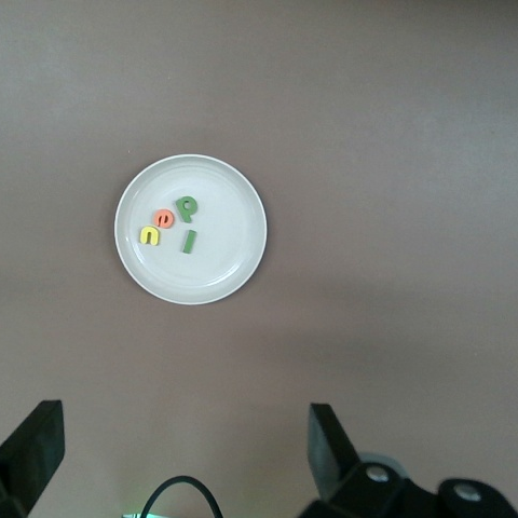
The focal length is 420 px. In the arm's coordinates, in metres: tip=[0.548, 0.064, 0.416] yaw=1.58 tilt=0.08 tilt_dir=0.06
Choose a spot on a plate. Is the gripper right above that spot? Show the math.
Plate: at (201, 253)
Spot straight below the gripper: (205, 245)
Error right in the picture: about -0.006 m
Error up in the picture: about -0.011 m
Picture right, in the arm's axes = (cos(yaw), sin(yaw)) = (cos(1.58), sin(1.58)) = (-0.009, 1.000)
Picture up, in the arm's axes = (-sin(yaw), cos(yaw)) = (-1.000, -0.009)
Move = error right * picture right + error up * picture up = -0.006 * (-0.009, 1.000) + (-0.011) * (-1.000, -0.009) = (0.011, -0.006) m
Target = tip + move = (0.548, 0.064) + (0.011, -0.006) = (0.559, 0.058) m
Distance to move = sqrt(0.011^2 + (-0.006)^2) = 0.013 m
Lined up (within 0.02 m)? 0.013 < 0.02, so yes
